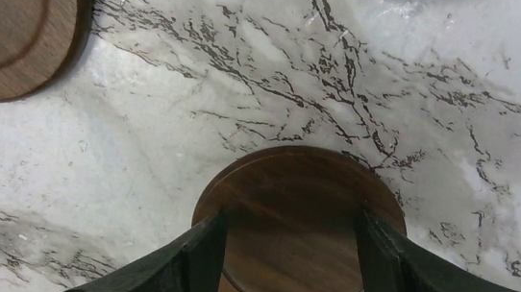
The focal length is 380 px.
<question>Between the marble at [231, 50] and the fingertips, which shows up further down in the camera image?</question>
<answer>In the camera image, the fingertips appear further down.</answer>
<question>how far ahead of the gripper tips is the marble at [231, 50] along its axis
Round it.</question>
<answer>4 cm.</answer>
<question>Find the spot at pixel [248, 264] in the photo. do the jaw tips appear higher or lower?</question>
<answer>In the photo, the jaw tips appear higher than the spot at pixel [248, 264].</answer>
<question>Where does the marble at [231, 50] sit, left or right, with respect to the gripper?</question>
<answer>Going by the photo, left.</answer>
